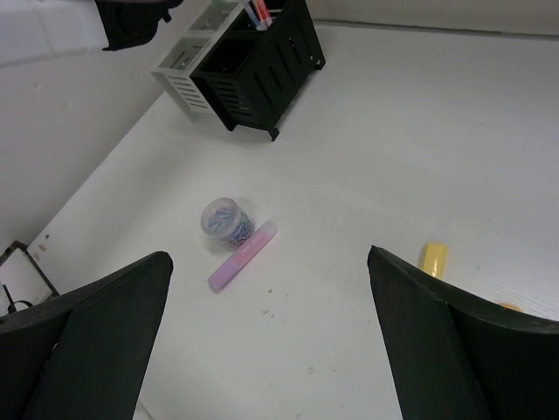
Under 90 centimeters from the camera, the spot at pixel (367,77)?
yes
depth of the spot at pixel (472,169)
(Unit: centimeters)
41.6 centimeters
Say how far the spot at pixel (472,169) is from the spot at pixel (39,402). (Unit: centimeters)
45.6 centimeters
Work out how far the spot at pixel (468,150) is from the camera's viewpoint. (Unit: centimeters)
43.0 centimeters
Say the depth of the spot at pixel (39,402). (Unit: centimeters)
7.0 centimeters
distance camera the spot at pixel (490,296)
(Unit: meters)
0.343 meters
